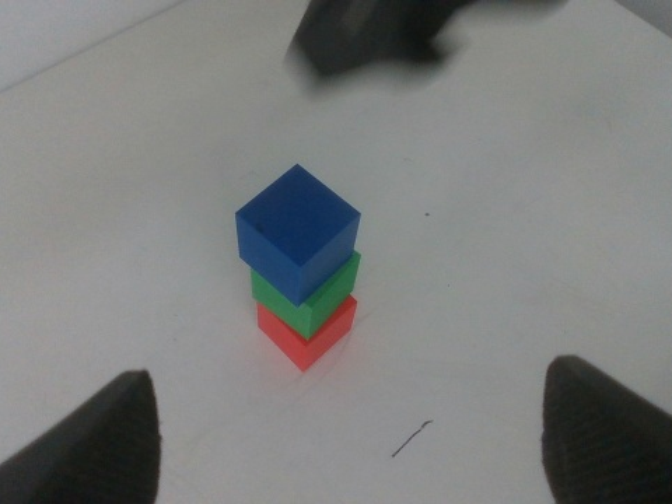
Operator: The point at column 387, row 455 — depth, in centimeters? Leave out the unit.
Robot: 44.2
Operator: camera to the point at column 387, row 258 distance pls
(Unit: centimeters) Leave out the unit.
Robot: 52.8
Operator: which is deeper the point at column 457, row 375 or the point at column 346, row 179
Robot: point at column 346, row 179
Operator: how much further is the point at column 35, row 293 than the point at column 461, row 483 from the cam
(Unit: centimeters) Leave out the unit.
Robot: 6.8
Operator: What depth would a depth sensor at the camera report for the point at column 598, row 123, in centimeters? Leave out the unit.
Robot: 61.4
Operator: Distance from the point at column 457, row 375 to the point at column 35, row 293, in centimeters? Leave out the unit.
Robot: 33.3
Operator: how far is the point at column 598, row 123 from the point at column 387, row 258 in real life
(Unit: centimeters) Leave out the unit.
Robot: 26.2
